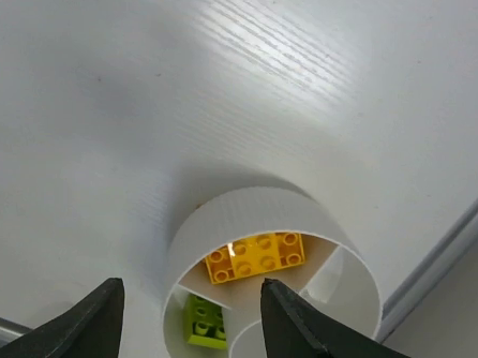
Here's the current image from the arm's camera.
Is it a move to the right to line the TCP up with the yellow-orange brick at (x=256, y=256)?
Yes
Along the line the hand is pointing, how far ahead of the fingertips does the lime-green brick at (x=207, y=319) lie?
It's 7.9 cm.
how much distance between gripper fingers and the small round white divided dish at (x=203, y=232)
I'd put it at 13.2 cm.
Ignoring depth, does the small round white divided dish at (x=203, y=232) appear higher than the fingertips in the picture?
Yes.
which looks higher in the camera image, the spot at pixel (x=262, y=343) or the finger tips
In the camera image, the finger tips appear higher than the spot at pixel (x=262, y=343).
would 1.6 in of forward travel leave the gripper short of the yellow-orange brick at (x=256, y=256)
Yes
